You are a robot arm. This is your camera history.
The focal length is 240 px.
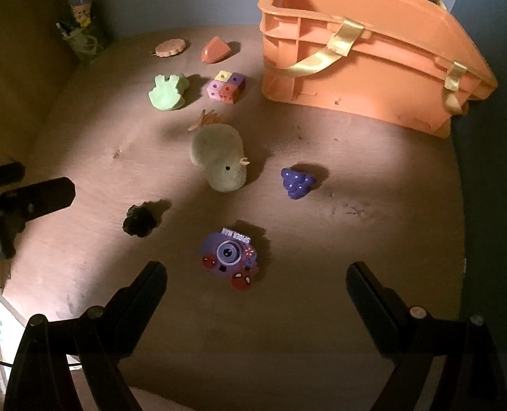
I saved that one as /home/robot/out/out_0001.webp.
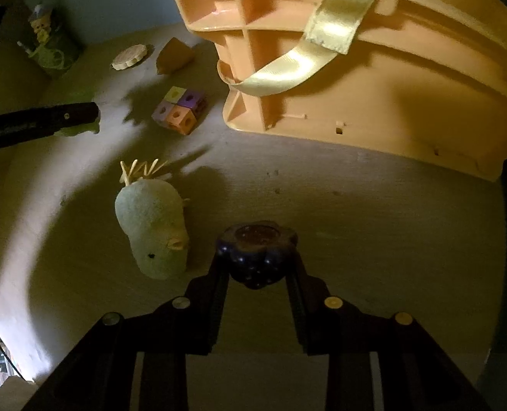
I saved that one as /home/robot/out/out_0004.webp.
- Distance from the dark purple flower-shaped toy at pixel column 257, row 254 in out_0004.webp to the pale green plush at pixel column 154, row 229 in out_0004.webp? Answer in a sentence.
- The actual distance between the pale green plush at pixel column 154, row 229 in out_0004.webp and the dark purple flower-shaped toy at pixel column 257, row 254 in out_0004.webp is close to 74 millimeters.
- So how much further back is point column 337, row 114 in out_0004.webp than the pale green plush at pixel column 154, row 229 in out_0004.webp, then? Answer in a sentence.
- Compared with the pale green plush at pixel column 154, row 229 in out_0004.webp, point column 337, row 114 in out_0004.webp is farther from the lens by 29 millimeters.
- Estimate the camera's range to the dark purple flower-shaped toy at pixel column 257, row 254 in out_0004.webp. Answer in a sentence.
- Along the camera's viewing axis, the dark purple flower-shaped toy at pixel column 257, row 254 in out_0004.webp is 103 millimeters out.
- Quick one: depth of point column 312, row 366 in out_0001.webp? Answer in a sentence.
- Point column 312, row 366 in out_0001.webp has a depth from the camera of 209 millimeters.
